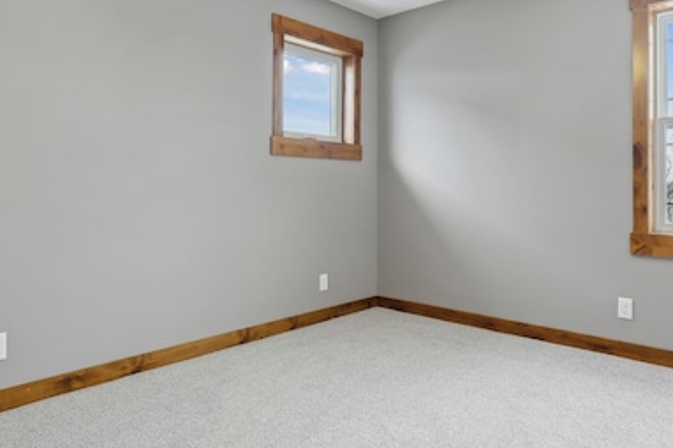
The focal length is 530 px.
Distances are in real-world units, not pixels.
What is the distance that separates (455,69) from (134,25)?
7.68ft

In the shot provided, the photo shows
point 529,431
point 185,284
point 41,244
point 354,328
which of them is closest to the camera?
point 529,431

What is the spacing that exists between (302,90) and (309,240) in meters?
1.18

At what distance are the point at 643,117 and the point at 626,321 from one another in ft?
4.18

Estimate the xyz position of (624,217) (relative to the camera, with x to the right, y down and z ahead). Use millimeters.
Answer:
(1812, -44, 3255)

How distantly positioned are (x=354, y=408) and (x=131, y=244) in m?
1.56

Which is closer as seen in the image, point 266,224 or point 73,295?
point 73,295

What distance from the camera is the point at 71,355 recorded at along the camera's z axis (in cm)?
296

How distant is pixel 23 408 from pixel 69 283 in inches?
23.9

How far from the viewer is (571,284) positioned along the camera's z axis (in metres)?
3.53

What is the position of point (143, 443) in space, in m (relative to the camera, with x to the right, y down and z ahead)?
(-0.79, 0.89, 2.36)

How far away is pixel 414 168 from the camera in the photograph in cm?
443

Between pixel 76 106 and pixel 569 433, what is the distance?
114 inches

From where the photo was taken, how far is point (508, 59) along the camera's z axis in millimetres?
3758

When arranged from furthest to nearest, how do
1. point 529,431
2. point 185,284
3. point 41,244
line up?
point 185,284, point 41,244, point 529,431

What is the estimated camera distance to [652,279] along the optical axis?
3.17m

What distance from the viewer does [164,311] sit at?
335cm

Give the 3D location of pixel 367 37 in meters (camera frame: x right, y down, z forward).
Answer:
(0.28, -1.64, 4.55)

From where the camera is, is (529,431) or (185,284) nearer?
(529,431)

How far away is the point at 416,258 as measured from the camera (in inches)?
176

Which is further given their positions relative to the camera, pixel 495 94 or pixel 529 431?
pixel 495 94

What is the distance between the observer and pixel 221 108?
3.56m

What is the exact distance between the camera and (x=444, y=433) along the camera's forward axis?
7.85 ft
